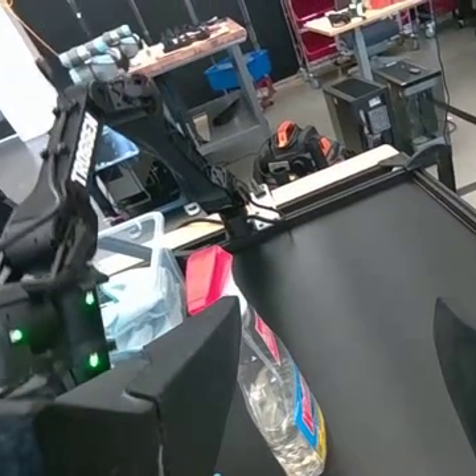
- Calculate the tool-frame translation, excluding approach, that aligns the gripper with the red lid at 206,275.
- Left: 8.1 cm, then down: 8.2 cm
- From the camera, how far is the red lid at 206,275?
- 32.2 cm
